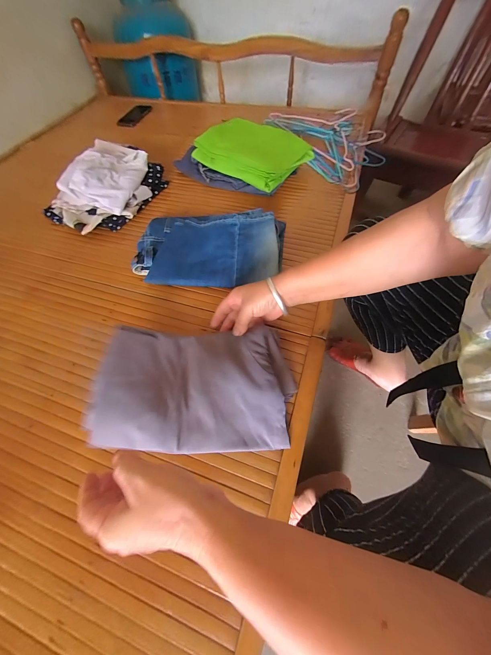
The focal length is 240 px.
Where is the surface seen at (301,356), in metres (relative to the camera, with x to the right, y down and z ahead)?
(0.095, 0.049, 0.403)

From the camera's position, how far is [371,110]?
86.2 centimetres

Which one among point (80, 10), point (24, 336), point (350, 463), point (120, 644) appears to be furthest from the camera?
point (80, 10)

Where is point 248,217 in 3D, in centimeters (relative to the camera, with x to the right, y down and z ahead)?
(0.7, -23.9, 52.0)

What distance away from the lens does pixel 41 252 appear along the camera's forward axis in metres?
0.569

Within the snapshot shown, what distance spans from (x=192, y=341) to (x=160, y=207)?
1.422 feet

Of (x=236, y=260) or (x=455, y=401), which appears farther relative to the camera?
(x=236, y=260)

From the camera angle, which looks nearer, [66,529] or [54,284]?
[66,529]

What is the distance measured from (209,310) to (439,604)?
417 mm

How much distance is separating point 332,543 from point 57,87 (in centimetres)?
152.9

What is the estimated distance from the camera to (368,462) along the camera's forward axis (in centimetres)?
59.3

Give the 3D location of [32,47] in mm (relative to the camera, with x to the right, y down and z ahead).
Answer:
(-719, -946, 810)

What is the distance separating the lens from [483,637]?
0.131 meters

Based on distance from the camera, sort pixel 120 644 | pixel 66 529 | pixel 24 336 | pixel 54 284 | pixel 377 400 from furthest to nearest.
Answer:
pixel 377 400, pixel 54 284, pixel 24 336, pixel 66 529, pixel 120 644

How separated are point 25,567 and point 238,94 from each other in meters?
1.981

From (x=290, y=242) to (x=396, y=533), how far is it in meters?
0.503

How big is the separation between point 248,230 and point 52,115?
3.630 ft

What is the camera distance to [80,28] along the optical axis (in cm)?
91.2

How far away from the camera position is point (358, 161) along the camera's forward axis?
2.221ft

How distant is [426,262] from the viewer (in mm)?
280

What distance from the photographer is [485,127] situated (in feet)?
2.724

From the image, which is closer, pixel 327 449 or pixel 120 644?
pixel 120 644

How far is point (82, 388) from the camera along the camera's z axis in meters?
0.397
